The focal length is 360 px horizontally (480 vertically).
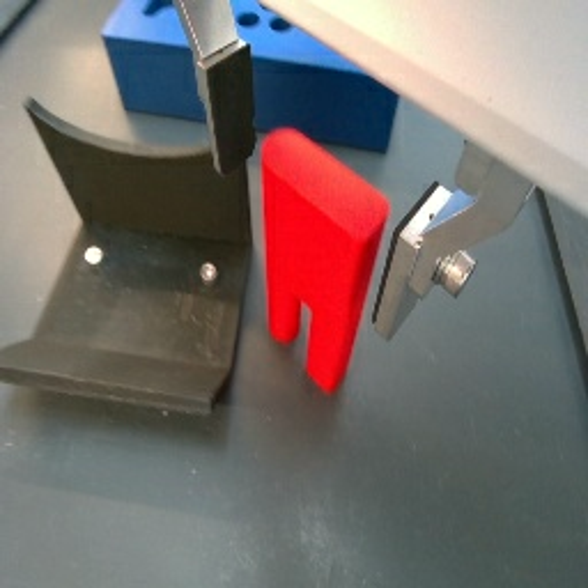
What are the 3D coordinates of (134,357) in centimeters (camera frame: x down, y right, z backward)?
(2.7, -8.6, -20.1)

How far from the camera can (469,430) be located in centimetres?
19.7

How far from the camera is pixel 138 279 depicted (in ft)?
0.745

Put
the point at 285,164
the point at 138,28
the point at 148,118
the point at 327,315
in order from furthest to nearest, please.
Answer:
1. the point at 148,118
2. the point at 138,28
3. the point at 327,315
4. the point at 285,164

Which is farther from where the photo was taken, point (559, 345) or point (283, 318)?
point (559, 345)

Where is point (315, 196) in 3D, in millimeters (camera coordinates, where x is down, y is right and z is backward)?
(-26, 10, -129)

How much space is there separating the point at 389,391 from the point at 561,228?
0.515ft

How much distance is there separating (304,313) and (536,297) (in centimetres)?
15.4

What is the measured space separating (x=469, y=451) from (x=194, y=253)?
186 millimetres

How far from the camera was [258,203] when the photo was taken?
266 millimetres

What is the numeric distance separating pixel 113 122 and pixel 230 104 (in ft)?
0.659

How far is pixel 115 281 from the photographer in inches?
8.88

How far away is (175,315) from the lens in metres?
0.216

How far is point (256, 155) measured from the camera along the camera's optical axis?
28.8cm

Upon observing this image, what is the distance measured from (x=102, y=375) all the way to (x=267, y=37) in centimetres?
21.3

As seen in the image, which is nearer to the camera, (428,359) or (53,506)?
(53,506)

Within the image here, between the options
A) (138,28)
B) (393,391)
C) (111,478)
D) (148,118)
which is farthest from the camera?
(148,118)

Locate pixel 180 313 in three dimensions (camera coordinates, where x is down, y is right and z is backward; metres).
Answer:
(0.009, -0.065, -0.217)

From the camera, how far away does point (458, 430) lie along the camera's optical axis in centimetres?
19.7

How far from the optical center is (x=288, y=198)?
138mm

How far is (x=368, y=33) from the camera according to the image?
0.071m

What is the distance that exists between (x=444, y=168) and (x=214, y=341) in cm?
20.7

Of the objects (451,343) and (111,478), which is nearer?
(111,478)
